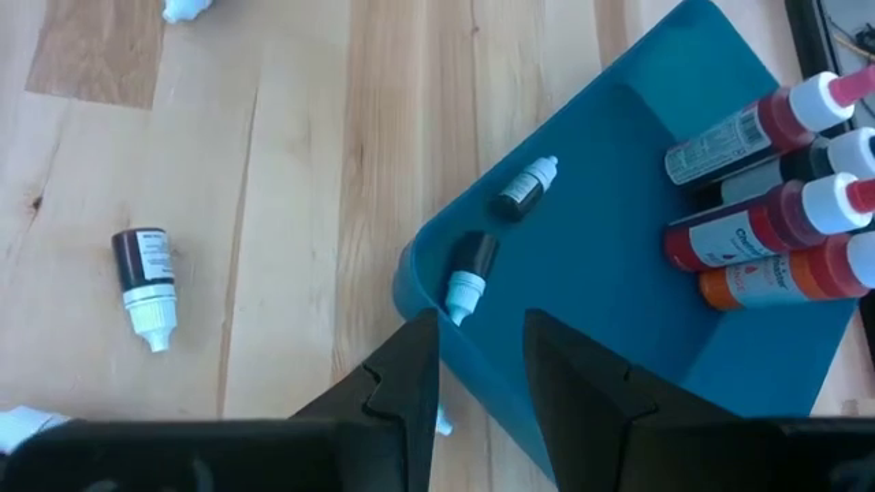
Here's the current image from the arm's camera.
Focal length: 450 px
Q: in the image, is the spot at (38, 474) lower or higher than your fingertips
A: lower
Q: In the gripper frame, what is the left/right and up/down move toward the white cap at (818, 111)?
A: right: 18.1 cm, up: 4.2 cm
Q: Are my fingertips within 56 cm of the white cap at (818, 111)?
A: yes
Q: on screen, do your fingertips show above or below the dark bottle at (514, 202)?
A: below
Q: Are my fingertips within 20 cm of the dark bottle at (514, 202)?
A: yes
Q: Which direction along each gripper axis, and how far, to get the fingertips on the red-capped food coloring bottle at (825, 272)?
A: right: 18.4 cm, down: 3.4 cm, forward: 10.8 cm
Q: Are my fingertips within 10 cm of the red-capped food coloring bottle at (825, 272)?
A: no
